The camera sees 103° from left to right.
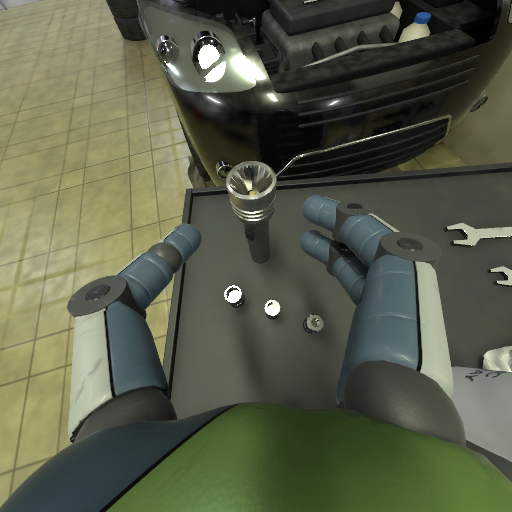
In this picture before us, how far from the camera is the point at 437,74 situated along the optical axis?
0.75 meters

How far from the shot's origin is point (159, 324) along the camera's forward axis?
1.19 metres

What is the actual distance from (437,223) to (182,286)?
0.41m

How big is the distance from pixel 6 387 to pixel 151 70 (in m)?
3.18

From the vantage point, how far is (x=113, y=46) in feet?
8.95

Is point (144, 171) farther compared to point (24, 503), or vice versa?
point (144, 171)

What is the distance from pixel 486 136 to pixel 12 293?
331.2cm

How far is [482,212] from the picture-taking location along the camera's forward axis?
327mm

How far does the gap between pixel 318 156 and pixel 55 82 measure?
352.3 centimetres

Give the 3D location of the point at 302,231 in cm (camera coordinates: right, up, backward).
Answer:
(7.7, 4.1, -33.7)

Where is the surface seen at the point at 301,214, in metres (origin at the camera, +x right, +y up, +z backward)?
(0.078, 0.072, -0.350)

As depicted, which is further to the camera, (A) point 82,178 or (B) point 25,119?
(B) point 25,119

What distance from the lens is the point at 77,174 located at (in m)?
1.76

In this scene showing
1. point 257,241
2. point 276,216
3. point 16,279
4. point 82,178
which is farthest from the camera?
point 82,178

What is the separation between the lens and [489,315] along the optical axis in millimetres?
266

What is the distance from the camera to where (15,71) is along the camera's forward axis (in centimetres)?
263.7

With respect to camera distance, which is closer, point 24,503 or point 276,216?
point 24,503

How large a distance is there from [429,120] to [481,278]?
37.19 inches

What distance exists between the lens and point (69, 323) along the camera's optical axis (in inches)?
48.63

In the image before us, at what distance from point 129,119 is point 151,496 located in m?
2.75

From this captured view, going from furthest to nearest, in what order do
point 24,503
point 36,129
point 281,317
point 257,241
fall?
point 36,129 > point 281,317 > point 257,241 > point 24,503

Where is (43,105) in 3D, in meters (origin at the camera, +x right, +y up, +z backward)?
(-2.358, 1.670, -2.256)

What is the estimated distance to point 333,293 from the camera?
292 mm
